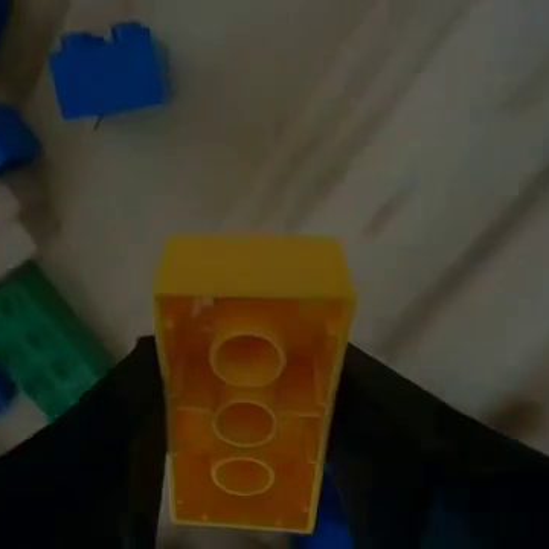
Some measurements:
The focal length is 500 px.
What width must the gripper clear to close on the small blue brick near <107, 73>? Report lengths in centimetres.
around 2.1 centimetres
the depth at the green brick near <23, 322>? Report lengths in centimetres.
around 19.5 centimetres
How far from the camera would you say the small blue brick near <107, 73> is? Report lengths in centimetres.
around 14.6 centimetres
